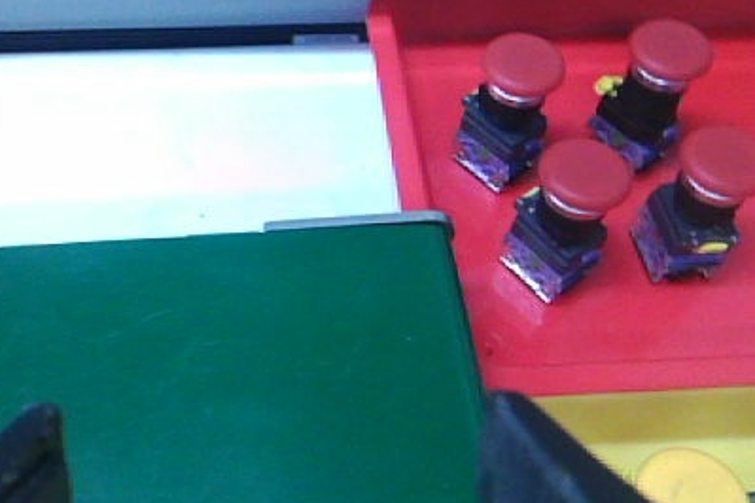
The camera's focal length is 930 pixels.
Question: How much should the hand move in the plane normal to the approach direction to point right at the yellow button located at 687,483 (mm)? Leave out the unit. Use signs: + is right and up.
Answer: [136, -124]

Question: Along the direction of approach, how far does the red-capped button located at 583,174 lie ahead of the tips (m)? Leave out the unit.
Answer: 0.272

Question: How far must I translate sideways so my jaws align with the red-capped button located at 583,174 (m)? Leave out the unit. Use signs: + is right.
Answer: 0.126

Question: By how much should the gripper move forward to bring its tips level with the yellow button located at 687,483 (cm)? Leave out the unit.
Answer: 16.6

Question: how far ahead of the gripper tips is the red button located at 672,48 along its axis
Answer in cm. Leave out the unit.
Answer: 33.4

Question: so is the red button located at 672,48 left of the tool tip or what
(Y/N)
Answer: N

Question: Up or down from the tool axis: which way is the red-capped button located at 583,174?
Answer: down

